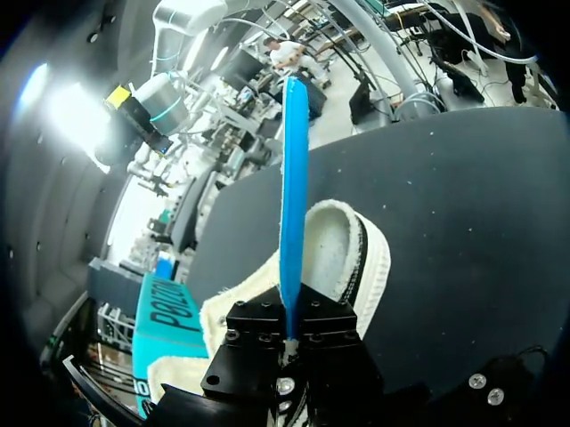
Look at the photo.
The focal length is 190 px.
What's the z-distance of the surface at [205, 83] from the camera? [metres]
around 3.97 metres
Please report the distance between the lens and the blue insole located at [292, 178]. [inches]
around 3 inches
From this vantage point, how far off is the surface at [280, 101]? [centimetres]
around 187 centimetres
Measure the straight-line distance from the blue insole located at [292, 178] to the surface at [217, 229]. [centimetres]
around 48 centimetres
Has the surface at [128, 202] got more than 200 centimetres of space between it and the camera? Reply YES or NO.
YES
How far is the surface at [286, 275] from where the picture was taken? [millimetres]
around 83 millimetres
